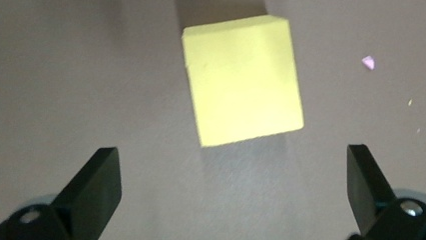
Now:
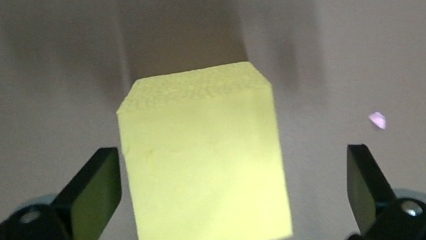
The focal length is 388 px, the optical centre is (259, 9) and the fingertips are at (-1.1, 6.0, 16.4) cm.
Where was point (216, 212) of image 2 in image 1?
[251, 109]
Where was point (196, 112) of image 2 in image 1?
[236, 39]
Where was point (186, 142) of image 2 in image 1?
[229, 59]
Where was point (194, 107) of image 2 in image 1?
[235, 35]
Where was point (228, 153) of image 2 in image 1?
[259, 68]
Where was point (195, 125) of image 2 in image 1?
[235, 48]
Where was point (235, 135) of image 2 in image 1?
[263, 56]
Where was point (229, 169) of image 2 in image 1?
[260, 79]
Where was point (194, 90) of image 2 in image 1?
[232, 27]
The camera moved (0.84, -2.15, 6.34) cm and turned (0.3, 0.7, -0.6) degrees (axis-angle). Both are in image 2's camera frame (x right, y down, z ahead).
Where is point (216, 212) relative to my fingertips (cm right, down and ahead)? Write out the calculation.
In image 1: (251, 109)
Lens distortion: small
Without the rotation = (251, 109) rotated by (-0.3, -0.7, 0.6) degrees = (245, 111)
Shift in y = 111 - 212 = -101 px
Pixels from centre = 111 - 9 = 102 px
Depth = (focal length × move down - pixels from centre × move ahead) / shift = (388 × (-2.15) - 102 × 6.34) / (-101) = (-834.2 - 646.68) / (-101) = -1480.88 / (-101) = 14.7 cm
Right of the camera = (x - centre x) × depth / focal length = (216 - 259) × 14.7 / 388 = -1.6 cm
Down from the camera = (y - centre y) × depth / focal length = (212 - 9) × 14.7 / 388 = 7.7 cm
Offset = (right, down, depth) - fingertips = (-1.6, 7.7, 14.7) - (-1.1, 6.0, 16.4) = (-0.5, 1.7, -1.7) cm
If I closed now, would that point be between the fingertips? maybe
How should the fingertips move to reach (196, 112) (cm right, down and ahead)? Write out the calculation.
In image 1: (236, 39)
Lens distortion: small
Without the rotation = (236, 39) rotated by (-0.3, -0.7, 0.6) degrees = (231, 41)
Shift in y = 41 - 112 = -71 px
Pixels from centre = 41 - 9 = 32 px
Depth = (focal length × move down - pixels from centre × move ahead) / shift = (388 × (-2.15) - 32 × 6.34) / (-71) = (-834.2 - 202.88) / (-71) = -1037.08 / (-71) = 14.6 cm
Right of the camera = (x - centre x) × depth / focal length = (196 - 259) × 14.6 / 388 = -2.4 cm
Down from the camera = (y - centre y) × depth / focal length = (112 - 9) × 14.6 / 388 = 3.9 cm
Offset = (right, down, depth) - fingertips = (-2.4, 3.9, 14.6) - (-1.1, 6.0, 16.4) = (-1.3, -2.1, -1.8) cm
If I closed now, would that point be between the fingertips? no
